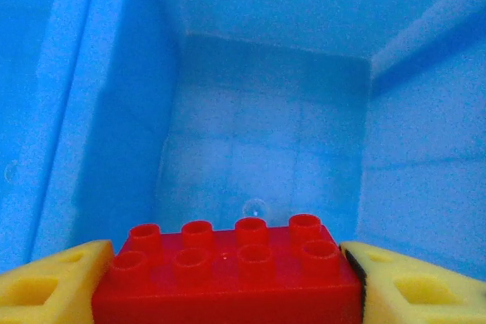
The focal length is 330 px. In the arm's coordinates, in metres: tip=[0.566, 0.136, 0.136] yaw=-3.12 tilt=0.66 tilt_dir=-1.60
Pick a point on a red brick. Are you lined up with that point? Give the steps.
Red brick: pixel (225, 273)
Spot straight below the gripper: (225, 260)
Error right in the image ≈ 0.000 m
Error up in the image ≈ 0.000 m
Image right, in the arm's axes = (cos(yaw), sin(yaw)) = (cos(-3.12), sin(-3.12)) = (-1.000, -0.022)
Image up, in the arm's axes = (-sin(yaw), cos(yaw)) = (0.022, -1.000)
Move = error right * image right + error up * image up = 0.000 * (-1.000, -0.022) + 0.000 * (0.022, -1.000) = (0.000, 0.000) m
Target = tip + move = (0.566, 0.136) + (0.000, 0.000) = (0.566, 0.136) m
Length of the move = sqrt(0.000^2 + 0.000^2) = 0.000 m
Lined up (within 0.02 m)? 0.000 < 0.02, so yes
